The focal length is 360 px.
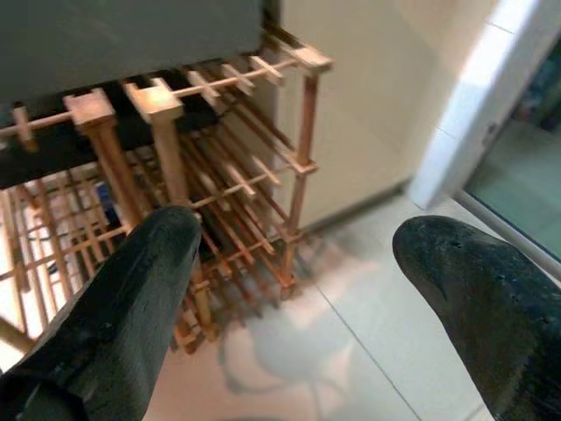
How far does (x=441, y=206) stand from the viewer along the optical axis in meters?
1.148

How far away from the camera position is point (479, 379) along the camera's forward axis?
0.239 ft

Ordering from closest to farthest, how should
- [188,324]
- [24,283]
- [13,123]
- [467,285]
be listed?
1. [467,285]
2. [13,123]
3. [24,283]
4. [188,324]

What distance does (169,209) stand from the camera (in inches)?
3.68

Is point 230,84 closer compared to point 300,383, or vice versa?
point 230,84

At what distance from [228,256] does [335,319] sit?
0.345 metres

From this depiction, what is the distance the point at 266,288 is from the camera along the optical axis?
3.005 ft

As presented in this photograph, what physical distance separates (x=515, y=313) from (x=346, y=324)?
86.5 cm

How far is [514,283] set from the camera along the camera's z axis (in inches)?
2.47

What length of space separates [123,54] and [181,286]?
0.361 m

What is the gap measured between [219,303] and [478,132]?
2.664 feet

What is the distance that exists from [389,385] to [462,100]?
710 mm

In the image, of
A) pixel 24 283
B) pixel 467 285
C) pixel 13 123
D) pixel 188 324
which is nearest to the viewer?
pixel 467 285

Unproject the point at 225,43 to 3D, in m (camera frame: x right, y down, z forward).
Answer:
(-0.068, -0.197, 0.425)

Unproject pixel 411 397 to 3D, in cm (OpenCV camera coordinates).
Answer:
(28.8, 42.5, 78.2)

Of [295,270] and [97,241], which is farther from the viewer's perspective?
[295,270]

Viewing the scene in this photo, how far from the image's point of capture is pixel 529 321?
5.7 centimetres

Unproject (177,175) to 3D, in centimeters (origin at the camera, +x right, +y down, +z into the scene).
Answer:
(-13.1, -3.9, 44.3)

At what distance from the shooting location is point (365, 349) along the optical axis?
840 mm

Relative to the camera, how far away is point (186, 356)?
80.8 centimetres

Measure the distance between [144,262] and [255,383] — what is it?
0.815 metres

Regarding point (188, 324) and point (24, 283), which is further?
point (188, 324)

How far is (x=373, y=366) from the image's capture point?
2.683ft
